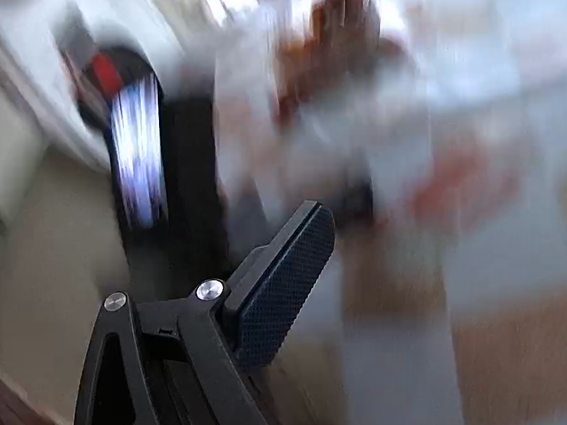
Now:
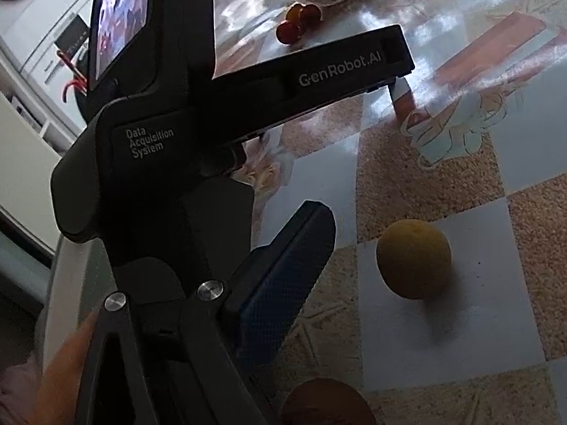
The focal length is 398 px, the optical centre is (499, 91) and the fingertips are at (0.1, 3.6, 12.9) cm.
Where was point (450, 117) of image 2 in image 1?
[414, 246]
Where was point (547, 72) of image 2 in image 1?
[492, 217]
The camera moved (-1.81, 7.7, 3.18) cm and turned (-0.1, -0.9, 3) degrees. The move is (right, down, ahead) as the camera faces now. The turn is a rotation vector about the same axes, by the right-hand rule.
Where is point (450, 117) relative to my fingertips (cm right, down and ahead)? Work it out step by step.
Match in image 1: (414, 246)
Lens distortion: too large to triangulate
Depth by eye ≈ 17.9 cm
Right of the camera = (x - centre x) × depth / focal length = (450 - 499) × 17.9 / 398 = -2.2 cm
Down from the camera = (y - centre y) × depth / focal length = (117 - 91) × 17.9 / 398 = 1.2 cm
Offset = (right, down, depth) - fingertips = (-2.2, 1.2, 17.9) - (0.1, 3.6, 12.9) = (-2.3, -2.4, 5.0) cm
Is that point where the fingertips would close? no
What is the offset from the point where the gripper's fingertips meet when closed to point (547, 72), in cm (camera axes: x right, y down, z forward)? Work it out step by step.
Match in image 1: (492, 217)
Lens distortion: small
Without the rotation = (492, 217) rotated by (0.1, 0.9, -3) degrees = (505, 216)
Disparity in y = 216 - 72 = 144 px
Pixels from centre = 216 - 91 = 125 px
Depth = (focal length × move down - pixels from centre × move ahead) / disparity = (398 × 7.7 - 125 × 3.18) / 144 = (3064.6 - 397.5) / 144 = 2667.1 / 144 = 18.5 cm
Right of the camera = (x - centre x) × depth / focal length = (547 - 499) × 18.5 / 398 = 2.2 cm
Down from the camera = (y - centre y) × depth / focal length = (72 - 91) × 18.5 / 398 = -0.9 cm
Offset = (right, down, depth) - fingertips = (2.2, -0.9, 18.5) - (0.1, 3.6, 12.9) = (2.1, -4.5, 5.6) cm
Is that point where the fingertips would close? no
